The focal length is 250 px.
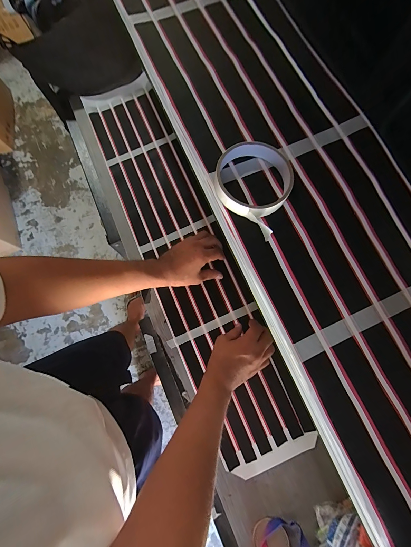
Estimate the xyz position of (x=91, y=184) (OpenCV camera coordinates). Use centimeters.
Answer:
(-30.6, -23.9, 66.6)

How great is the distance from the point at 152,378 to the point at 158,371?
0.677 m

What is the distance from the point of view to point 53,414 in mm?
303

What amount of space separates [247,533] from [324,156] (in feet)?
2.166

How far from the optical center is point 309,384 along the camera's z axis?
0.234 metres

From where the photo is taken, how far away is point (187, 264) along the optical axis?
18.83 inches

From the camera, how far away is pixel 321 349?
0.804 ft

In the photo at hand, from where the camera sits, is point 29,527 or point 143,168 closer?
point 29,527

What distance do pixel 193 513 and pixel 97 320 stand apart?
1.236 meters

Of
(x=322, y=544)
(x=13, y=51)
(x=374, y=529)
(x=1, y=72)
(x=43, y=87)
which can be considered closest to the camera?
(x=374, y=529)

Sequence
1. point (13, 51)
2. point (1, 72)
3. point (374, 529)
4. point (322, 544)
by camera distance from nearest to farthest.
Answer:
point (374, 529) → point (322, 544) → point (13, 51) → point (1, 72)

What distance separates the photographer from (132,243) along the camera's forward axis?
0.600 meters

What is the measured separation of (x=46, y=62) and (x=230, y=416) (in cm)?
97.8

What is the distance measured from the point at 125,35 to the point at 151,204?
1.436 feet

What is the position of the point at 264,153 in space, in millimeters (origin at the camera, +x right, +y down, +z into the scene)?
(68, -138, 287)

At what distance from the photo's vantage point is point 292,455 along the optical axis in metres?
0.489

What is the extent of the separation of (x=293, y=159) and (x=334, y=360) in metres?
0.227

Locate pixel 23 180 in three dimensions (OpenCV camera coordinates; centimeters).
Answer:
(-116.5, -59.5, 159.2)

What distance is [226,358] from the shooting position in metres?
0.449

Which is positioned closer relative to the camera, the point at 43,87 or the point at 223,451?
the point at 223,451

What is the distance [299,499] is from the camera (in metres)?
0.466

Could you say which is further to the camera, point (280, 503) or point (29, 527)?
point (280, 503)

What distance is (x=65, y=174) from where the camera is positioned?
158.3cm
